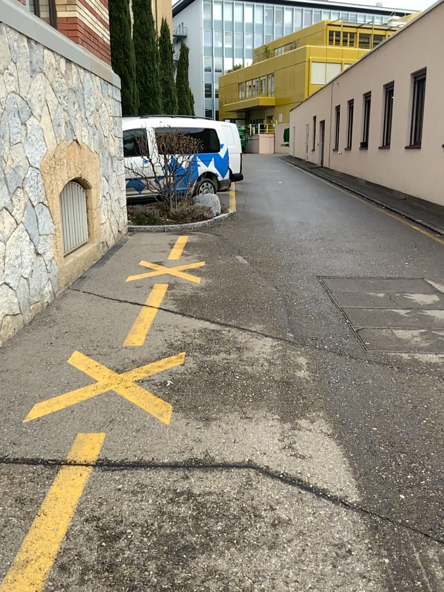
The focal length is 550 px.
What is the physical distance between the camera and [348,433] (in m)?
2.97

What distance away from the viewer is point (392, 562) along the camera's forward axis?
6.88 feet

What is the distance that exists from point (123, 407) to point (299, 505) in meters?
1.24

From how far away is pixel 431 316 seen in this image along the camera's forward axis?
493 cm

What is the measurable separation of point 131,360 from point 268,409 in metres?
1.14

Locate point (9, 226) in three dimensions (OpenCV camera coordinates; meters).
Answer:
(-1.60, -0.53, 4.15)

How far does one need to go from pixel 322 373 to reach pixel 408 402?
1.97 ft

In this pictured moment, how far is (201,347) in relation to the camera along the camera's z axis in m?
4.11

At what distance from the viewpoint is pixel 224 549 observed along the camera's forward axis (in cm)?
214

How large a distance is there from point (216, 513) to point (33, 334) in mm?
2559

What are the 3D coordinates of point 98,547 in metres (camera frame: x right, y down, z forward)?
(-0.48, 0.96, 2.15)

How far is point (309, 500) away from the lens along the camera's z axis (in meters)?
2.42

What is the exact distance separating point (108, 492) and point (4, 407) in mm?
1082

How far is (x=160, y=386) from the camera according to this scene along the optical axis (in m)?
3.45

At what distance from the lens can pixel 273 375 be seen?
12.0 feet

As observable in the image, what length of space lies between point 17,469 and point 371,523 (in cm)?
162

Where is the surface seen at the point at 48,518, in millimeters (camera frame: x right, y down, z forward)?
(-711, 913, 2301)

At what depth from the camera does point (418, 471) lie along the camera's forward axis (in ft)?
8.65
